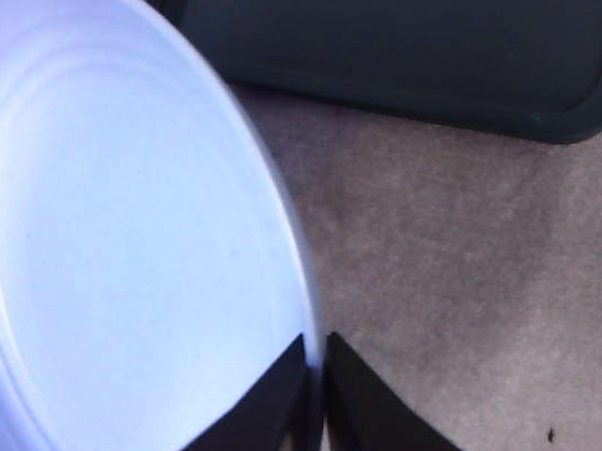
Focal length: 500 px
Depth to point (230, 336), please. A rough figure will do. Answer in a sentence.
Its depth is about 135 mm.
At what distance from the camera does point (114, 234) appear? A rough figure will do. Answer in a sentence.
It's roughly 157 mm from the lens.
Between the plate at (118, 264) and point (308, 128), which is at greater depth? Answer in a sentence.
Point (308, 128) lies farther out.
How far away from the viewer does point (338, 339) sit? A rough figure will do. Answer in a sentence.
The depth is 115 mm.
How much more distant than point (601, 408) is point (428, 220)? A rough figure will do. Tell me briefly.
Approximately 38 mm.
